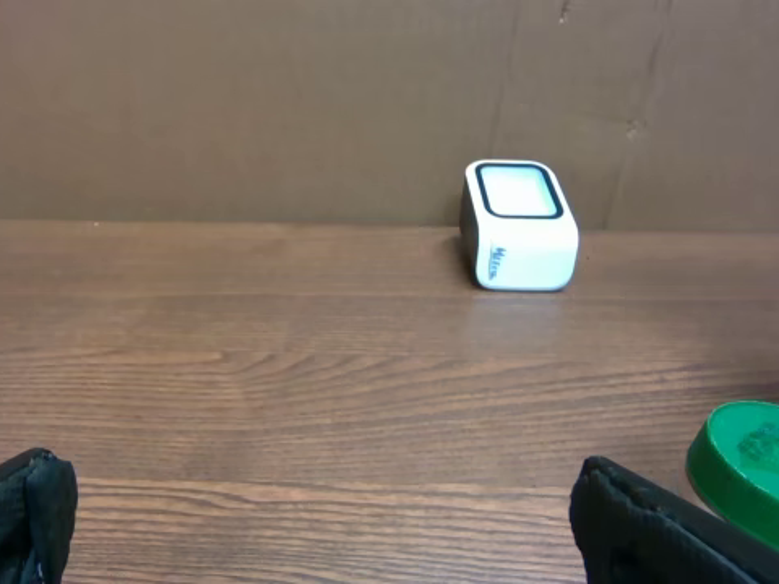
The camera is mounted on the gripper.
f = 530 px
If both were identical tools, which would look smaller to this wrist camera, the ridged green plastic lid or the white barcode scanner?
the white barcode scanner
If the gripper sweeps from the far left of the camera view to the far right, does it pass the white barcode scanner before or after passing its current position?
after
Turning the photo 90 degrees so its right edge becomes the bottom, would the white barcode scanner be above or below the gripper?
below
